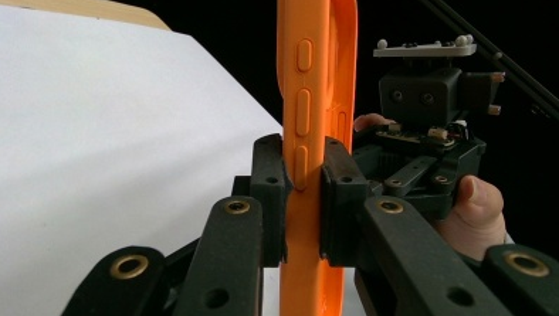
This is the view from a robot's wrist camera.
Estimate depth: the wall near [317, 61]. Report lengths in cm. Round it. It's about 9 centimetres away.
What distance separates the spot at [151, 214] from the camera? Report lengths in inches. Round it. Around 10 inches.
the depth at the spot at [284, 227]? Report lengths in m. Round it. It's 0.09 metres away.
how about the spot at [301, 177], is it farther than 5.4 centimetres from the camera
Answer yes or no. Yes
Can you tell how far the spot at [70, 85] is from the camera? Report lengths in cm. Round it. The camera is 29 centimetres from the spot at [70, 85].
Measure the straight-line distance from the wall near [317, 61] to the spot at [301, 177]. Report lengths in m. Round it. 0.03 metres or so.
